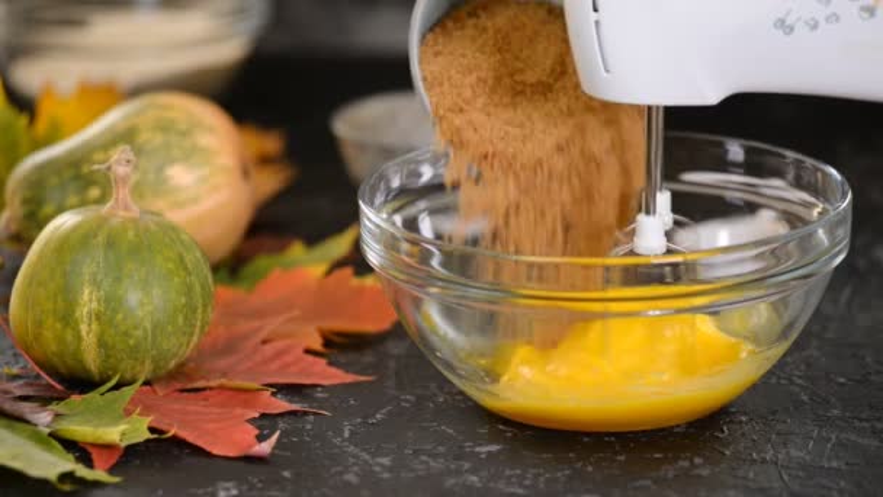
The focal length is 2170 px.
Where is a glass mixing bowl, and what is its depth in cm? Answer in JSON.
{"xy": [616, 304], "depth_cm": 89.2}
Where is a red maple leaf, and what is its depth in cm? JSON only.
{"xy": [202, 422], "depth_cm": 93.4}
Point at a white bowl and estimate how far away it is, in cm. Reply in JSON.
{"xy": [379, 131], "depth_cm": 130.4}
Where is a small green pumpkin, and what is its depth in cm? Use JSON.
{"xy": [112, 289], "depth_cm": 94.6}
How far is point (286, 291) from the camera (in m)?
1.099
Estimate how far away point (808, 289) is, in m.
0.930
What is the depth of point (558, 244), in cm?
97.7
